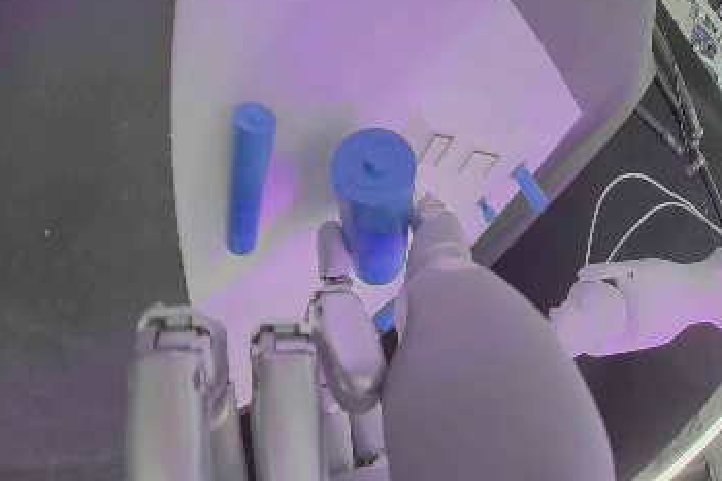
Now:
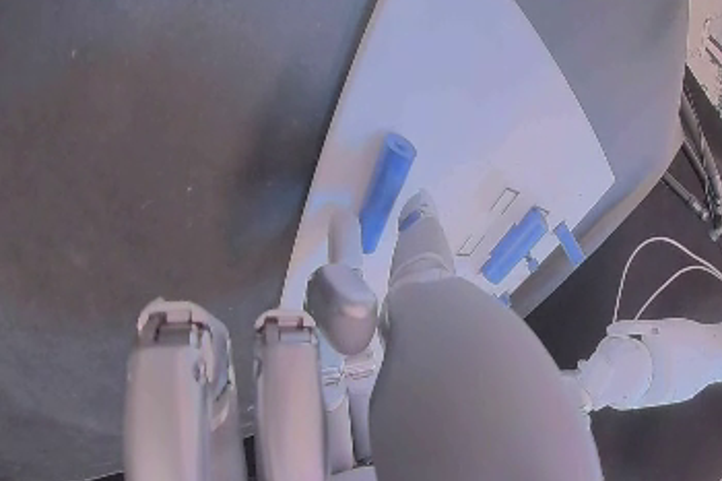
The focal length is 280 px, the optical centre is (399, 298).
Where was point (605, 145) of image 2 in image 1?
[566, 77]
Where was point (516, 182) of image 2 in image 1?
[447, 127]
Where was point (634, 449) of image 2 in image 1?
[610, 388]
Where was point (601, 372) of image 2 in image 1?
[574, 320]
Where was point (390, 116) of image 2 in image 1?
[242, 72]
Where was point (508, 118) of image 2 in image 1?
[426, 45]
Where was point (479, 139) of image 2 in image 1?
[387, 76]
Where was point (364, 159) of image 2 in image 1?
[222, 135]
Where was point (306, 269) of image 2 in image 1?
[197, 271]
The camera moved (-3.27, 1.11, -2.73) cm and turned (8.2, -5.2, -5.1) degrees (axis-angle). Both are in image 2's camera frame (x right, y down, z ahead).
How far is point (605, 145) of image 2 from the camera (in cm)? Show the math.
Match in image 1: (566, 77)
Lens distortion: too large to triangulate
Estimated depth ≈ 21.8 cm
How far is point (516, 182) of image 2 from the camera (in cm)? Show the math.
Match in image 1: (447, 127)
Lens distortion: too large to triangulate
Estimated depth ≈ 18.8 cm
